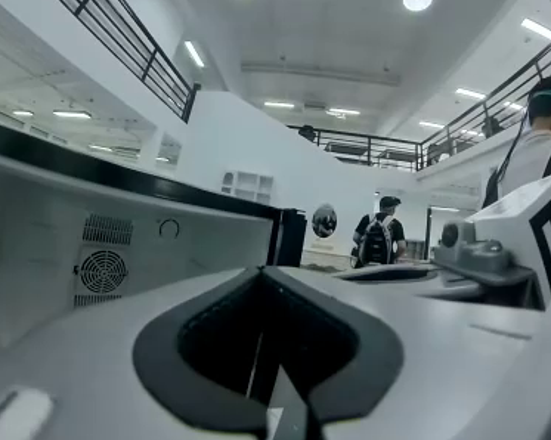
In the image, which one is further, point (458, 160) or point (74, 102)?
point (458, 160)

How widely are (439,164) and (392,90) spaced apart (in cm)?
334.1

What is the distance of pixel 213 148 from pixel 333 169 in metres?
2.446

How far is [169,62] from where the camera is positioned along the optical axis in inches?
128.57

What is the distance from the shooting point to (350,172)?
4.294m

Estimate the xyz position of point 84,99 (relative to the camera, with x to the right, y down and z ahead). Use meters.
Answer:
(-3.409, -1.934, 2.771)

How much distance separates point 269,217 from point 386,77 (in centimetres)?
756.9

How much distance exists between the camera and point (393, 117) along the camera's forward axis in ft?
23.280

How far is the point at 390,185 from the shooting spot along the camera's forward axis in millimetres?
5630

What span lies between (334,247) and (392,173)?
9.910 feet

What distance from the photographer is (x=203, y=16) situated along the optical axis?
347.4 centimetres

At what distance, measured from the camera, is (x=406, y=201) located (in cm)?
687.7

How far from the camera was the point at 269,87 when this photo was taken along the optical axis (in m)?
7.125

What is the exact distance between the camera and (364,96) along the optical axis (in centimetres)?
680.8

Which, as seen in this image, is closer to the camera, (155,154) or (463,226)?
(463,226)

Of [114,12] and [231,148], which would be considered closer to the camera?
[114,12]

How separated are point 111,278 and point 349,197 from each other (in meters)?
4.300

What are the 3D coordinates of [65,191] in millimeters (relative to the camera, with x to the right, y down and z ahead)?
(-342, -26, 281)

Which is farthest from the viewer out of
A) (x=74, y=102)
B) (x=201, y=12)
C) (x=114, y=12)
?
(x=201, y=12)

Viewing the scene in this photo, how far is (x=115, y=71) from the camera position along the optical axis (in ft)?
6.937

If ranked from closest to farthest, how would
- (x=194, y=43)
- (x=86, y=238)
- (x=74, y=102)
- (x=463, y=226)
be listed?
(x=463, y=226) → (x=86, y=238) → (x=74, y=102) → (x=194, y=43)

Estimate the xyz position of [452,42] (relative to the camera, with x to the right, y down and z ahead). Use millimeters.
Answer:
(4468, -3903, 3516)

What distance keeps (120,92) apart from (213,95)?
243.2 centimetres
